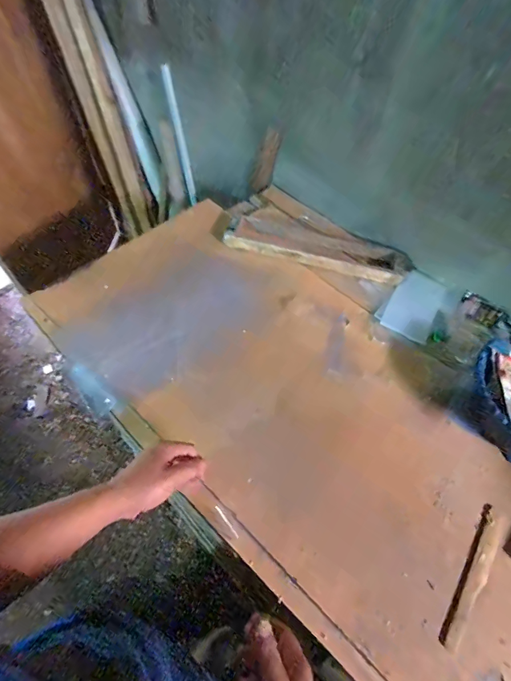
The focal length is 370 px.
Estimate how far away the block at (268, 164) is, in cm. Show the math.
Endpoints: (274, 127), (258, 194)
Real size ≈ 19.2 cm
Size in the image = √((274 − 258)² + (194 − 127)²) = 69 px
Depth = focal length × real size / size in the image = 370 × 19.2 / 69 = 103.0 cm
